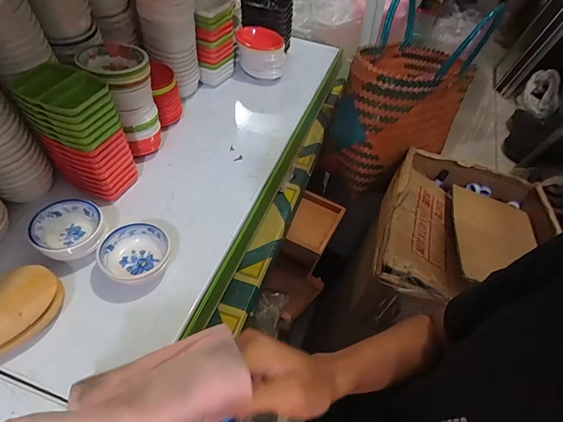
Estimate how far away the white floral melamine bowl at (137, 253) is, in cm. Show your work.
Edges: (96, 253), (169, 253)
Physical size: about 9.6 cm
Apparent size = 169 - 96 = 73 px
Focal length: about 350 px
Depth = focal length * physical size / apparent size = 350 * 9.6 / 73 = 46.0 cm
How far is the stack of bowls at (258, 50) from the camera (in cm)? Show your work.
Edges: (260, 26), (260, 80)
Physical size: about 10.8 cm
Apparent size = 80 - 26 = 54 px
Depth = focal length * physical size / apparent size = 350 * 10.8 / 54 = 70.0 cm
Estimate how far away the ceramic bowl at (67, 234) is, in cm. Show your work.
Edges: (27, 228), (106, 228)
Physical size: about 10.6 cm
Apparent size = 106 - 27 = 79 px
Depth = focal length * physical size / apparent size = 350 * 10.6 / 79 = 47.0 cm
